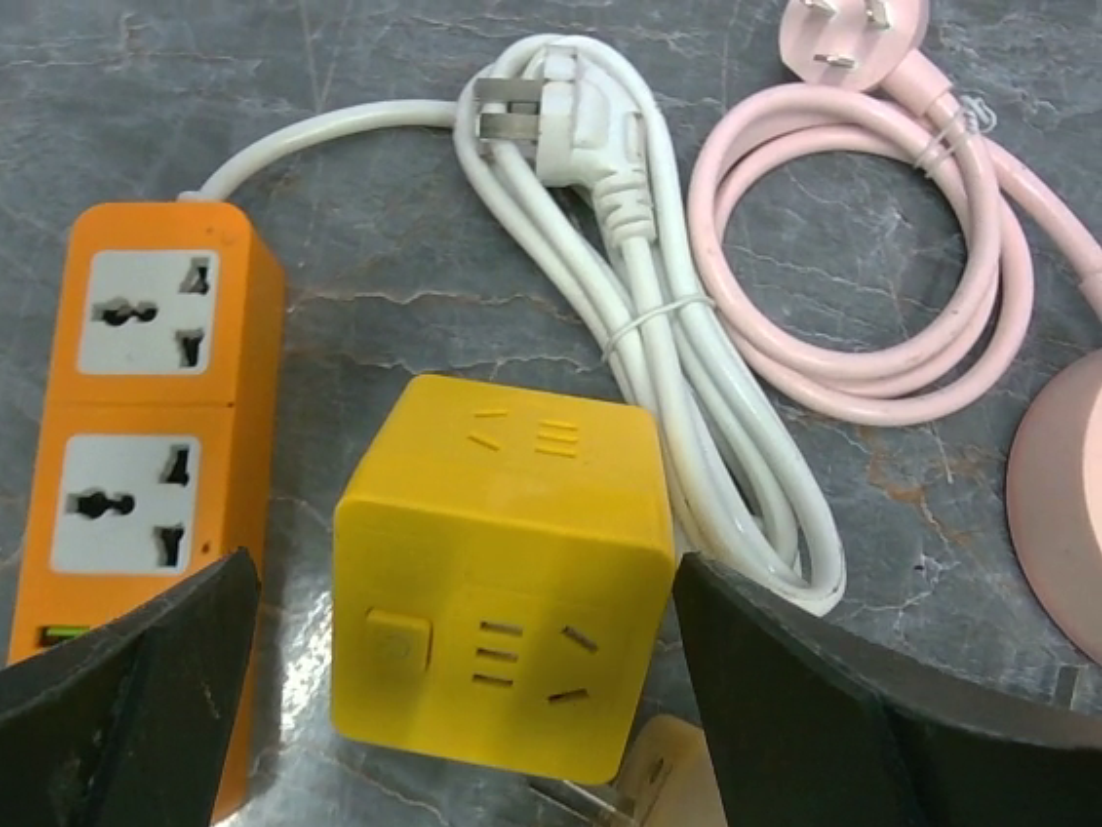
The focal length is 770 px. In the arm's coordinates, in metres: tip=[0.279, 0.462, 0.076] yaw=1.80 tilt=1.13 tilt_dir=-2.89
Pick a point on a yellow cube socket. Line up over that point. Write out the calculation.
Yellow cube socket: at (504, 551)
Where the gripper would land: (466, 577)
Error right in the image ≈ 0.008 m
Error up in the image ≈ 0.002 m
Image right, in the arm's axes = (cos(yaw), sin(yaw)) = (cos(1.80), sin(1.80)) = (-0.227, 0.974)
Image up, in the arm's axes = (-sin(yaw), cos(yaw)) = (-0.974, -0.227)
Move = error right × image right + error up × image up = 0.008 × (-0.227, 0.974) + 0.002 × (-0.974, -0.227) = (-0.004, 0.007) m
Goal = tip + move = (0.279, 0.462) + (-0.004, 0.007) = (0.275, 0.469) m
Distance to move = √((-0.004)² + 0.007²) = 0.008 m
Lined up to begin with (within 0.02 m)? 0.008 < 0.02, so yes
